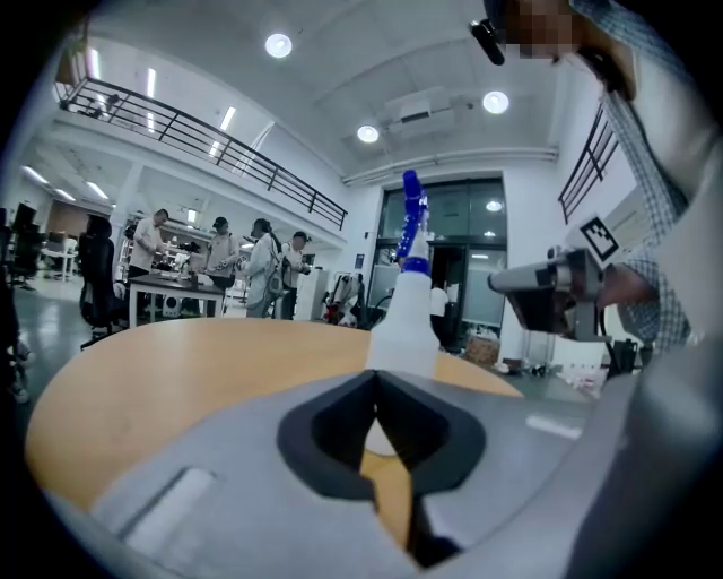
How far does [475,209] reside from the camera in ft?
9.96

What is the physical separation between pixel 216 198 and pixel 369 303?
361.2 centimetres

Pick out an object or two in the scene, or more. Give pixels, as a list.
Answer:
- bottle (403, 311)

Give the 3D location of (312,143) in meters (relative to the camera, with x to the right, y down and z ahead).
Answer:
(-1.204, -3.319, 3.074)

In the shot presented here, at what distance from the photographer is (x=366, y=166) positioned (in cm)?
388.2

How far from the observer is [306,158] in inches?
123.58

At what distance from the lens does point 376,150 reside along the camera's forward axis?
3.53 metres

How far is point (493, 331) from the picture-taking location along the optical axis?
9.032 feet

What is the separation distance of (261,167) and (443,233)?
151.59 inches

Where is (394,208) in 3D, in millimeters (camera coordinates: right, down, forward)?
(719, -1977, 3916)

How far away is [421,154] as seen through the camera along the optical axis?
3.13 meters

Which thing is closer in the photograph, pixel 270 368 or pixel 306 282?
pixel 270 368

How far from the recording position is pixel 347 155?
373.4 centimetres

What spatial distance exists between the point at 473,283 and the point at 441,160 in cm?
267.5

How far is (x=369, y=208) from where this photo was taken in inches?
157.03

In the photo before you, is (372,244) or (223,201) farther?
(372,244)

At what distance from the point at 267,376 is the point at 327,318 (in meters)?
3.72
